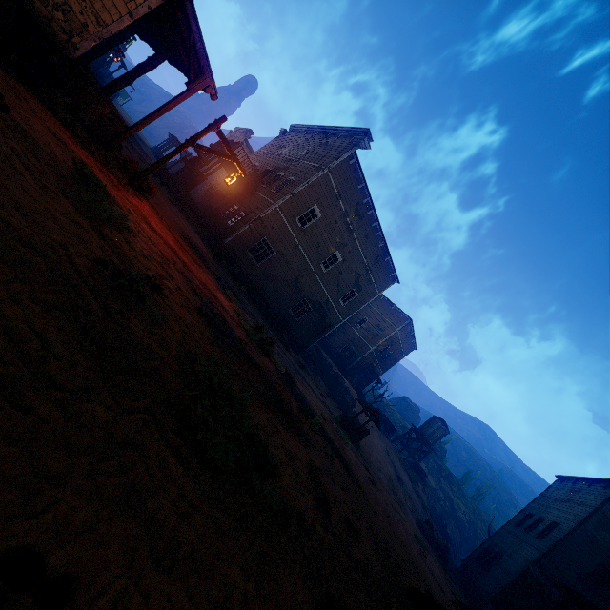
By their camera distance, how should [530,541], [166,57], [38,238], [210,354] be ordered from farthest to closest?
[530,541], [166,57], [210,354], [38,238]

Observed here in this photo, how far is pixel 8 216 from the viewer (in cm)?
261

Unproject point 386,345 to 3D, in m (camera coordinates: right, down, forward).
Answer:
(10.38, 5.16, 38.84)

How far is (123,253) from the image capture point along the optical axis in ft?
15.0

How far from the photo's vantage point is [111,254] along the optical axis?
4.13 m

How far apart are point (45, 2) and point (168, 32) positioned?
4.30 m

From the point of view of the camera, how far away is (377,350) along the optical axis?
38.4 meters

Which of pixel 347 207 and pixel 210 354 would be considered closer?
pixel 210 354

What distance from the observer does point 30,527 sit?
4.28 feet

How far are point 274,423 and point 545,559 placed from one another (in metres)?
21.4

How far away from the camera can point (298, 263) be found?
21859 mm

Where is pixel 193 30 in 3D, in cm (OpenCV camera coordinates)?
(-285, -697, 776)

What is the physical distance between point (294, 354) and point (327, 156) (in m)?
14.0

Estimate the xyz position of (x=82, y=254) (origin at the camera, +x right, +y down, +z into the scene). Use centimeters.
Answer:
(-251, -56, 343)

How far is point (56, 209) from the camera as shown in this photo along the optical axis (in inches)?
143

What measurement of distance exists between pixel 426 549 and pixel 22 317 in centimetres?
1880

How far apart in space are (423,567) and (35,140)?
14.8 m

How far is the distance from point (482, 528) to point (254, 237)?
52359mm

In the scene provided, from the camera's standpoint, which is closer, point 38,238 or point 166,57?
point 38,238

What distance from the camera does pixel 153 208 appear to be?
1038cm

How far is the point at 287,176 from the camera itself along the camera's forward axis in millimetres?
21438

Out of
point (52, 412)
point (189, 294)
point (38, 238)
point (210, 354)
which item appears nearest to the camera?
point (52, 412)
